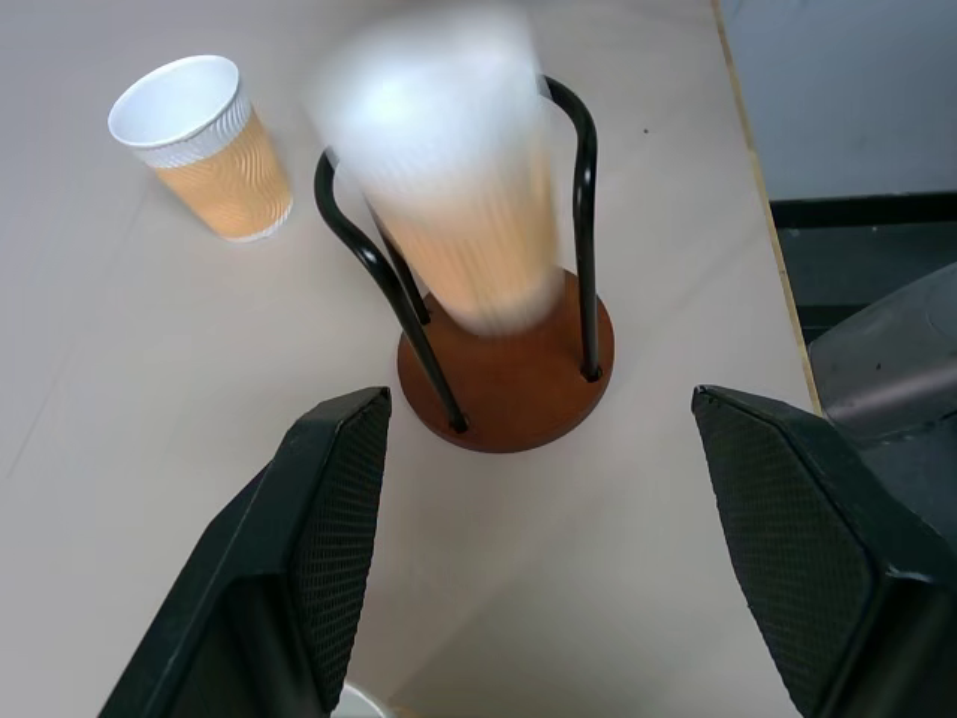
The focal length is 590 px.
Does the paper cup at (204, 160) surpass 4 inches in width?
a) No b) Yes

a)

